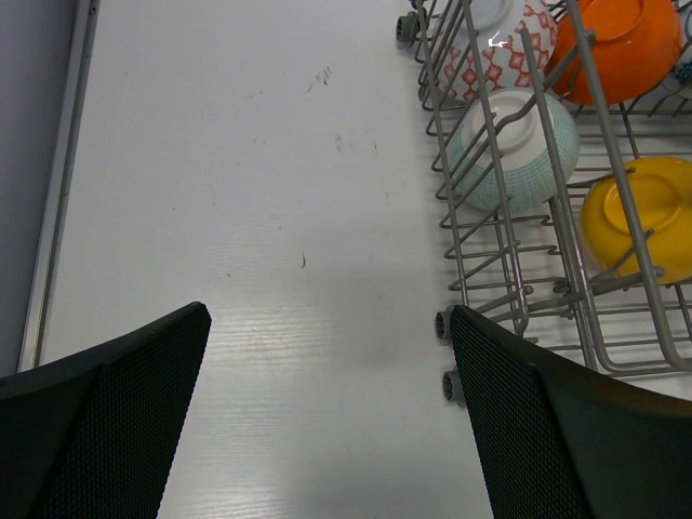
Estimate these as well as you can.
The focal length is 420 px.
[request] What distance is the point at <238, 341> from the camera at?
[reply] 37.5 centimeters
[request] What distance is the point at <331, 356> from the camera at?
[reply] 37.8 centimeters
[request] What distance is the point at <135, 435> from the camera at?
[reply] 9.9 centimeters
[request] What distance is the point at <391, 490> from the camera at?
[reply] 35.0 centimeters
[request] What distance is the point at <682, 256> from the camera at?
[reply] 32.3 centimeters
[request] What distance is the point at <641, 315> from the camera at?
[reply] 41.0 centimeters
